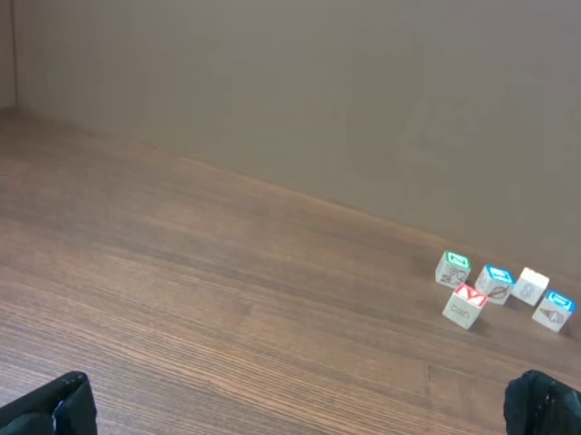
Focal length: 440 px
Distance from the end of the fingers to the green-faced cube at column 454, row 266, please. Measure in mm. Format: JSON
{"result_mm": 432}
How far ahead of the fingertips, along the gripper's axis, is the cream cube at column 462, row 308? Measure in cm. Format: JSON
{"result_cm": 29.1}
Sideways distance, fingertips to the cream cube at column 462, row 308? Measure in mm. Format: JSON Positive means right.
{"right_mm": 154}
